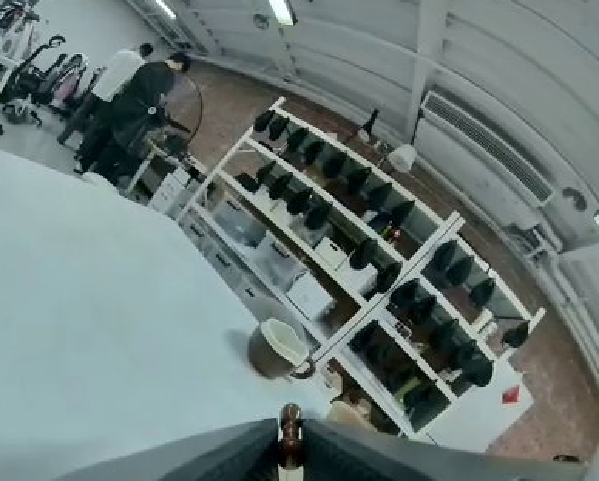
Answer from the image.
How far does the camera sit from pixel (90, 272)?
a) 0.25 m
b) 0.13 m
a
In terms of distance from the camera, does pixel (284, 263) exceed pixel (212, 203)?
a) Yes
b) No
b
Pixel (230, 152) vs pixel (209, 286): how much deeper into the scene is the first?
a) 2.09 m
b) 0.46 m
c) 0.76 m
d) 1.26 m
a
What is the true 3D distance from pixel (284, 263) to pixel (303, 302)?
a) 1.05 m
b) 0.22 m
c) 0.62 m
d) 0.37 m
d
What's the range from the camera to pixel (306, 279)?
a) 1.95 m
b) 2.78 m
a
